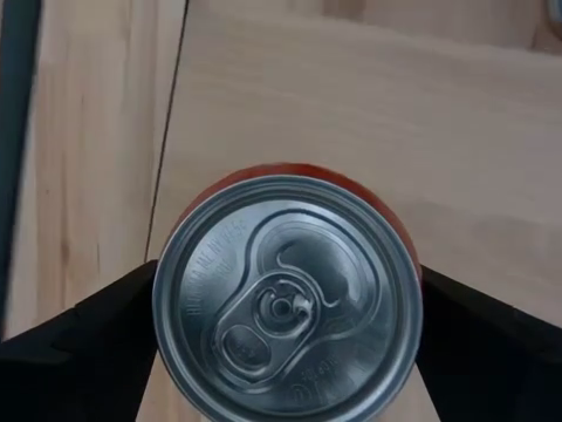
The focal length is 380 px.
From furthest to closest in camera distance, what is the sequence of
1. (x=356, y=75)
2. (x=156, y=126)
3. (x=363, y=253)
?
(x=156, y=126), (x=356, y=75), (x=363, y=253)

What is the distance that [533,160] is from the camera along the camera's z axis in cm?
23.3

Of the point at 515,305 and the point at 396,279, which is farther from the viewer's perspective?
the point at 515,305

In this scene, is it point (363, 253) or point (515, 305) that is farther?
point (515, 305)

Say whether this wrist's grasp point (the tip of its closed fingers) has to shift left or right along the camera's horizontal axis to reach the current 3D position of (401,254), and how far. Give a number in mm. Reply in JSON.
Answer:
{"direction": "right", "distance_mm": 24}

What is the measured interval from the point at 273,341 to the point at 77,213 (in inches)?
9.77

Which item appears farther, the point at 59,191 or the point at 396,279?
the point at 59,191

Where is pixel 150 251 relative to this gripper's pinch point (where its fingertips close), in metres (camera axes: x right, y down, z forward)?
(-0.083, 0.005, 0.123)

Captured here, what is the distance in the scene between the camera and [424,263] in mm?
237

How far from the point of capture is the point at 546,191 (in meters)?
0.23

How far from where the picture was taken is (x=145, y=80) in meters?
0.27

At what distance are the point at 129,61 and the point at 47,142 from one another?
8.7 centimetres

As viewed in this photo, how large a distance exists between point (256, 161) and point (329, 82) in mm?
63

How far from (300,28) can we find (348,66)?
36 millimetres

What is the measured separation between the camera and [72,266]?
0.913 ft

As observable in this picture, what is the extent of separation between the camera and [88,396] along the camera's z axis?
59 millimetres

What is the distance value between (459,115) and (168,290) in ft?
0.69

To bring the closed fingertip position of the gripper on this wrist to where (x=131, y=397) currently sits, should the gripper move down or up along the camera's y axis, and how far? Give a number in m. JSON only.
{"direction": "down", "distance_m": 0.020}

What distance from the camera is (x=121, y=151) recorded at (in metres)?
0.27

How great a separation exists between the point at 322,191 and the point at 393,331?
33 millimetres

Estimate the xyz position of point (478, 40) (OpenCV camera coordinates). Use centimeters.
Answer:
(13.2, -11.5, 26.7)

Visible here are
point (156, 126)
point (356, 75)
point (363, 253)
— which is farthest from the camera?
point (156, 126)

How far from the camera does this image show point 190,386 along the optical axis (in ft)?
0.26

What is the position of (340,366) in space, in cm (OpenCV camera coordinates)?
(1.2, 3.3, 8.1)

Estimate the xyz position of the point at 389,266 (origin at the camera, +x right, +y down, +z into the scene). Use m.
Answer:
(0.022, 0.011, 0.080)

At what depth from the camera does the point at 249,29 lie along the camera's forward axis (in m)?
0.23

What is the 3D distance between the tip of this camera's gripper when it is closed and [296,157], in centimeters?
13.3
